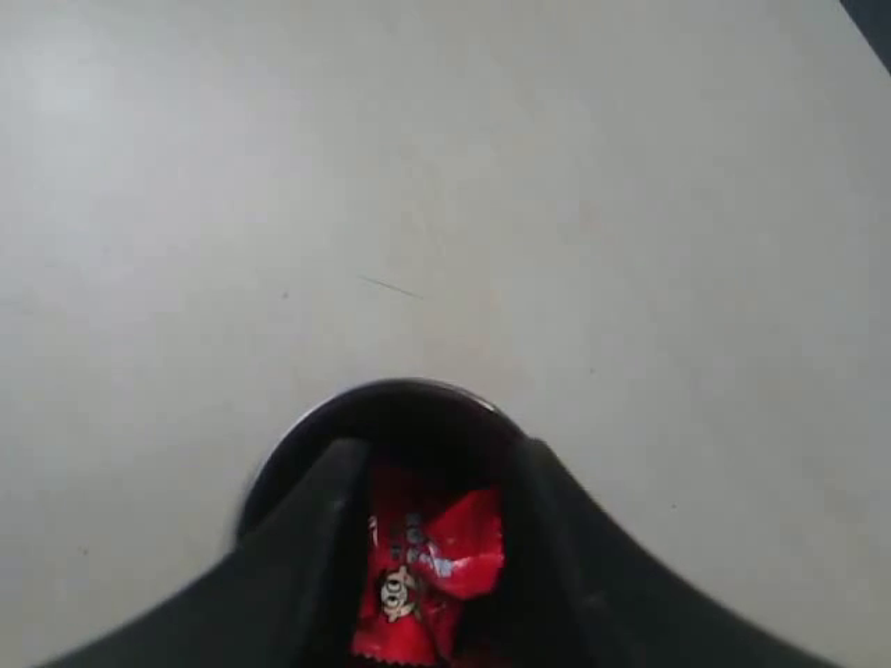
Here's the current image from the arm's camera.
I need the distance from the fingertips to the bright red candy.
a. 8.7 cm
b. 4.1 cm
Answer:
b.
